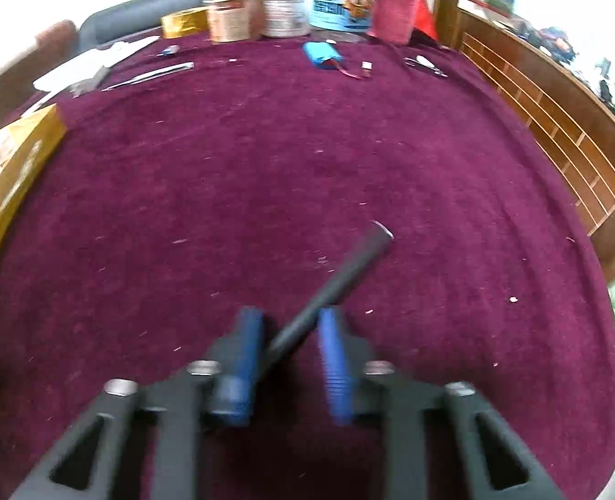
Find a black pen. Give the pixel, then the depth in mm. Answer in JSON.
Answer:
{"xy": [353, 264], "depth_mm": 143}

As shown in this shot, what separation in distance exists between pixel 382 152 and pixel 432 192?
4.9 centimetres

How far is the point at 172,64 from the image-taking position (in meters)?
0.293

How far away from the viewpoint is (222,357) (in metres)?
0.083

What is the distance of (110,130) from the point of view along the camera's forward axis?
208mm

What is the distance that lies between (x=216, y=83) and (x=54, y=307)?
0.858ft

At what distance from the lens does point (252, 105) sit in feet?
0.736

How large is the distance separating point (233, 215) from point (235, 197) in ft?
0.048

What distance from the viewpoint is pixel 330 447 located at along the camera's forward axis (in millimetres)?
96

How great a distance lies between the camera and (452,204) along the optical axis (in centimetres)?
17.3

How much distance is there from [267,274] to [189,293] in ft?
0.134

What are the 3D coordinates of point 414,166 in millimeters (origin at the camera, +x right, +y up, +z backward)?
(81, 62, -191)

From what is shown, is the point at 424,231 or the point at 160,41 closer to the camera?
the point at 424,231

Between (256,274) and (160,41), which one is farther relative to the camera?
(160,41)

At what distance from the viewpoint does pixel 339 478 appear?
0.289 ft

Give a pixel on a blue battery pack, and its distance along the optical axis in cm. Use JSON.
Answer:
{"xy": [321, 51], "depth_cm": 27.7}

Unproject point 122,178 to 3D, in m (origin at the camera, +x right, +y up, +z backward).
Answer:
(-0.137, 0.054, -0.171)

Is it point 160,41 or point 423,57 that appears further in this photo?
point 160,41

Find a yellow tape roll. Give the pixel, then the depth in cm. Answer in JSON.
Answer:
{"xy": [180, 21], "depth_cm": 36.3}

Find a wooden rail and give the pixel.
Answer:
[557,129]

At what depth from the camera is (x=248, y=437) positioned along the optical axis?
9.6 cm
